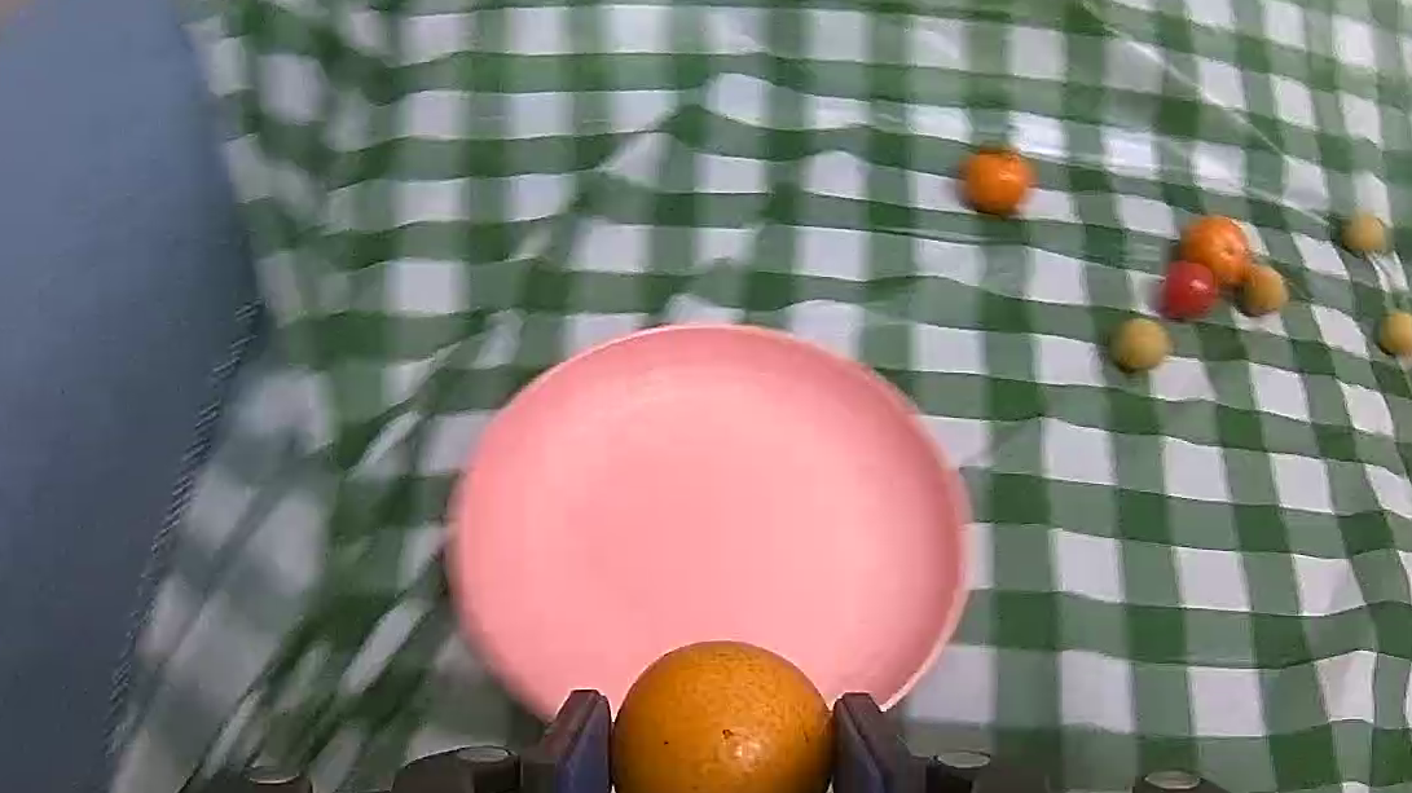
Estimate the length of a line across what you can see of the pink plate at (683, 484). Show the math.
True span ~ 20.1 cm
Edges: (450, 527), (965, 509)
Span in the image = sqrt((965 - 450)**2 + (527 - 509)**2) = 515 px
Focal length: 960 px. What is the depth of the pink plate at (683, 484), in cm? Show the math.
Depth = focal length * true span / span in the image = 960 * 20.1 / 515 = 37.5 cm
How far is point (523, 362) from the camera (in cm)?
43.8
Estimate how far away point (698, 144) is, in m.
0.513
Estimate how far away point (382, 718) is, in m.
0.335
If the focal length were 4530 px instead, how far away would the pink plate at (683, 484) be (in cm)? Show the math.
Depth = focal length * true span / span in the image = 4530 * 20.1 / 515 = 176.8 cm
